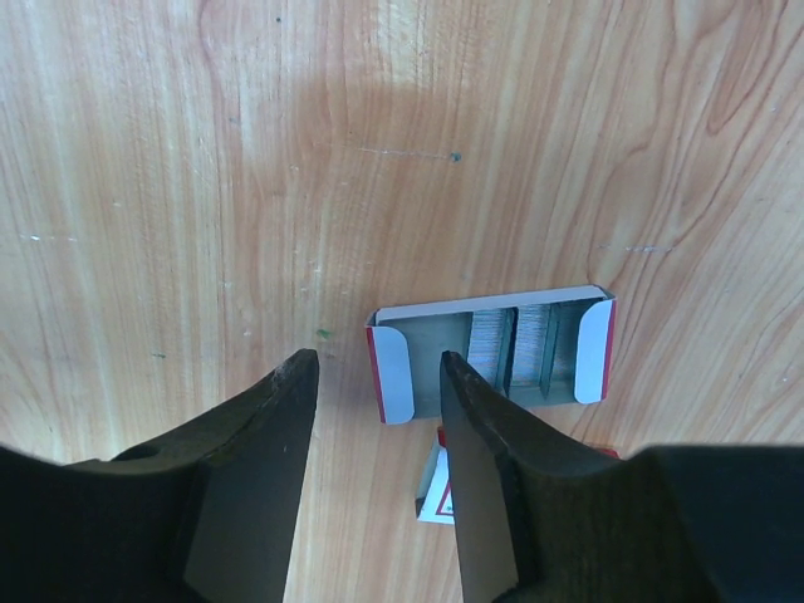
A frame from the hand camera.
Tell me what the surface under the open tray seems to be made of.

The surface seems to be made of wood, or a wood-look laminate.

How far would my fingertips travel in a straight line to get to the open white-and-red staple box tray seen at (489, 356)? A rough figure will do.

35 mm

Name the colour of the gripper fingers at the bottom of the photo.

The gripper fingers are black.

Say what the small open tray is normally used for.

Holding small items

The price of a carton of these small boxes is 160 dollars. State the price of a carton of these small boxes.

A carton of these small boxes costs 160 dollars.

